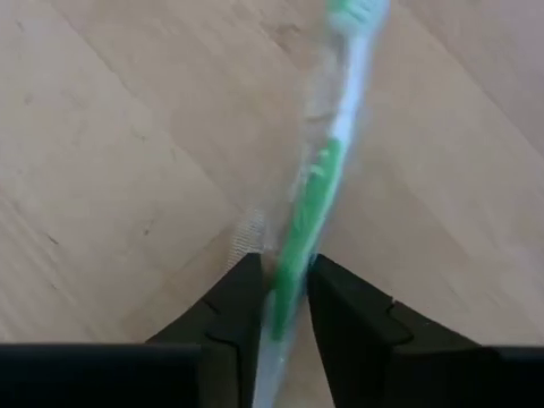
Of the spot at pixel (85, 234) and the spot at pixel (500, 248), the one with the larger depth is the spot at pixel (500, 248).
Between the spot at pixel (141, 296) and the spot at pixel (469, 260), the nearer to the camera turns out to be the spot at pixel (141, 296).
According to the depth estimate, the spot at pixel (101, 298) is 3.6 in from the camera.
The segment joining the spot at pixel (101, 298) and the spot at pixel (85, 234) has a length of 0.7 in.
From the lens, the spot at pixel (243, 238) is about 4.0 in away.
